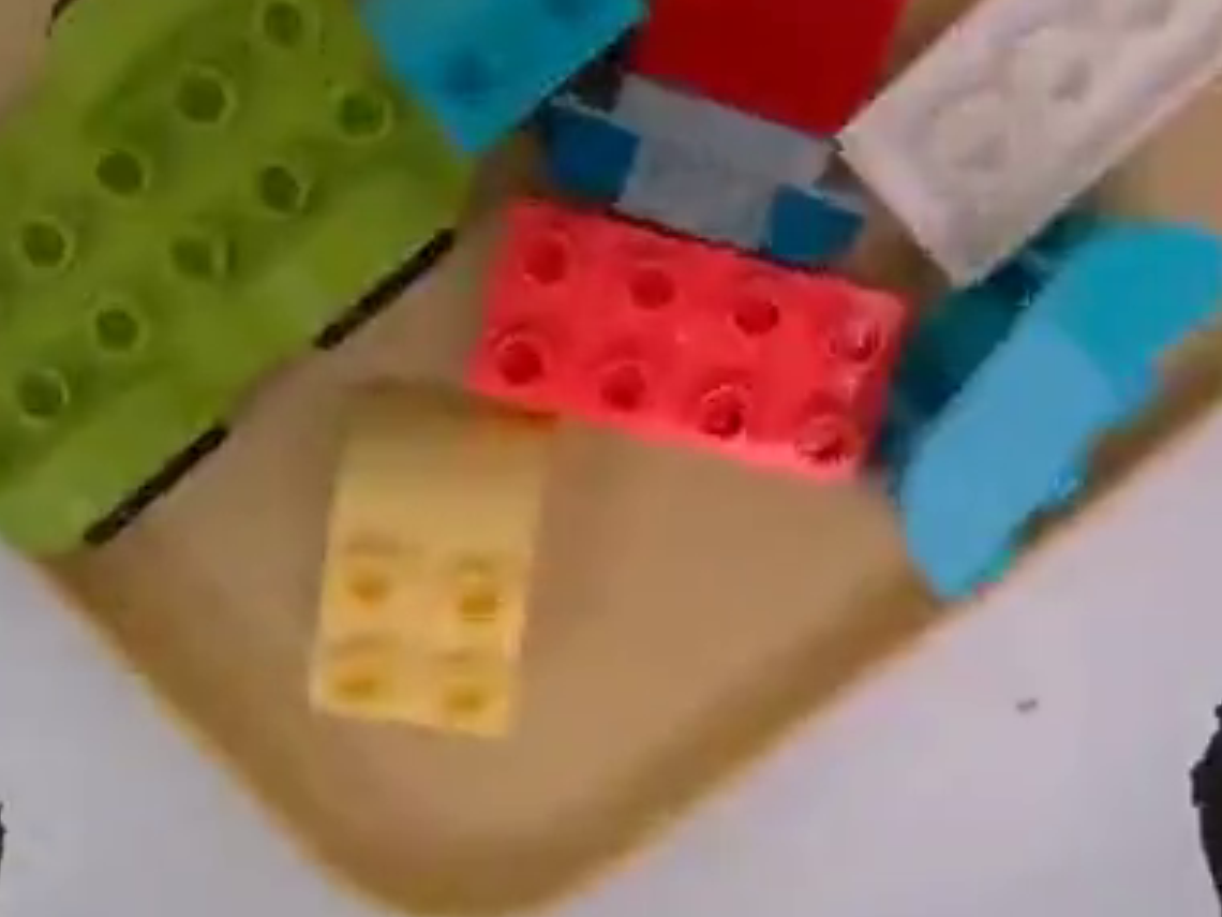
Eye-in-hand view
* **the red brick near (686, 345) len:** 6.3 centimetres
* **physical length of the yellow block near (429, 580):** 5.3 centimetres
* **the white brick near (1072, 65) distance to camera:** 18.5 centimetres
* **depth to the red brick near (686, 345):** 19.5 centimetres
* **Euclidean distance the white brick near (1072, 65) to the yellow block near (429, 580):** 12.4 centimetres
